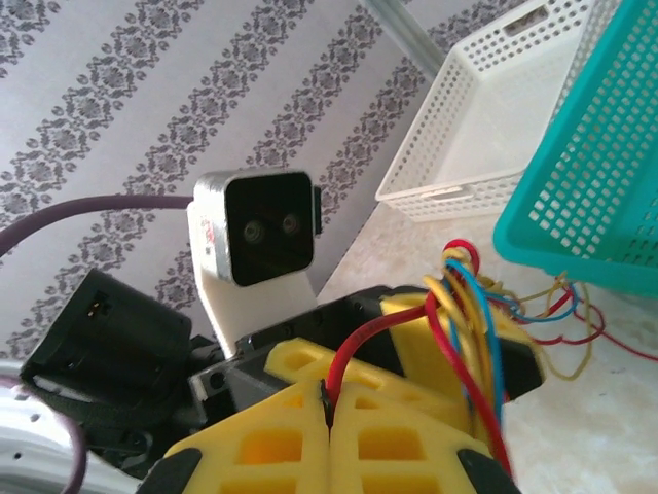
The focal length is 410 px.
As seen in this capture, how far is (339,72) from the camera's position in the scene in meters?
0.765

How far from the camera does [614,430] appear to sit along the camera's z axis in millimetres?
292

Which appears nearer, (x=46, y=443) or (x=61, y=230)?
(x=46, y=443)

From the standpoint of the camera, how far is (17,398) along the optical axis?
0.871 ft

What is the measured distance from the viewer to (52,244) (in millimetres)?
619

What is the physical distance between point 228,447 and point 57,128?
0.694 meters

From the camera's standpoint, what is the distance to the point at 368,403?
8.1 centimetres

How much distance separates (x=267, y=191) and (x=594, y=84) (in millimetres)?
355

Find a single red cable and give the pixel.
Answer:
(370,334)

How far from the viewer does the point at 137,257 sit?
0.672 meters

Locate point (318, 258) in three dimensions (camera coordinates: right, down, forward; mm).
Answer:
(-22, 15, 811)

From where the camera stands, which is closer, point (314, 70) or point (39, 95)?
point (39, 95)

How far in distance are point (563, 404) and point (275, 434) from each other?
338 millimetres

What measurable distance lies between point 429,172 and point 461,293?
0.564 meters

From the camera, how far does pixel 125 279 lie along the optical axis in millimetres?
670

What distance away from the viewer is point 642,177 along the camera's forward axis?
373 millimetres

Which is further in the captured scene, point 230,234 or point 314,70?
point 314,70

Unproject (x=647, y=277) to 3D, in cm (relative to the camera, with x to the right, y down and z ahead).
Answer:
(18.5, 1.5, 23.2)
